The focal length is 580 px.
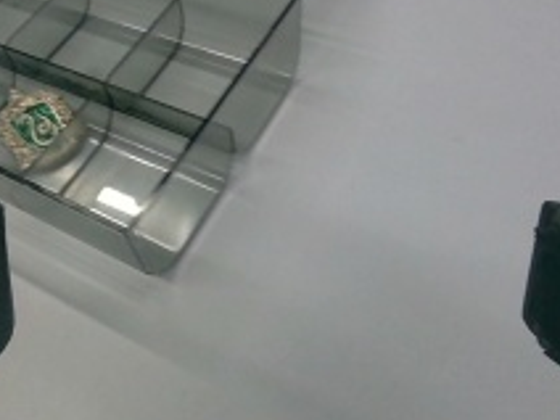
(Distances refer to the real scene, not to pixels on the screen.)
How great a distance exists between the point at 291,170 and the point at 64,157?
0.097m

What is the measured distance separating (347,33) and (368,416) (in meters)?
0.172

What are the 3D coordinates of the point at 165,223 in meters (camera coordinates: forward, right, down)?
(0.192, -0.039, 0.004)

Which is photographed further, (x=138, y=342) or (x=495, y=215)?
(x=495, y=215)

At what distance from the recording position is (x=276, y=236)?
218 millimetres

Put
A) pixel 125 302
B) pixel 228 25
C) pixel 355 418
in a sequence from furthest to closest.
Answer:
pixel 228 25 > pixel 125 302 > pixel 355 418

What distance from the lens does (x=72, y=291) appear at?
0.682ft

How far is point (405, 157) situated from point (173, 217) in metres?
0.098

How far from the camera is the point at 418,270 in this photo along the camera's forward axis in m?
0.210

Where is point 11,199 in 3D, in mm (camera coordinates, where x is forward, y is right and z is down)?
(205, -101, -4)

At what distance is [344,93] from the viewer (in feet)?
0.833

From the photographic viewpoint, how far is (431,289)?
0.207 metres

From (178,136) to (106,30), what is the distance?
0.088 meters

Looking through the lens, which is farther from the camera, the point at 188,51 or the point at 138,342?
the point at 188,51

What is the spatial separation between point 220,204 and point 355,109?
73 millimetres

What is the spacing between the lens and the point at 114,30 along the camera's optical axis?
0.280 m

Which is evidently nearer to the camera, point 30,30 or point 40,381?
point 40,381

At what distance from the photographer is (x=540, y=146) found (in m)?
0.238

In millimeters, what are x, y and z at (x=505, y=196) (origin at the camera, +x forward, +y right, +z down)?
(226, 84, -5)

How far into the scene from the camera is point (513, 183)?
22.8 centimetres

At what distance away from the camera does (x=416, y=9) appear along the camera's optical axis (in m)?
0.281

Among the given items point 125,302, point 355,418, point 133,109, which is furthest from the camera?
point 133,109

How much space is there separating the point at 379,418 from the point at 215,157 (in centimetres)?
10.3
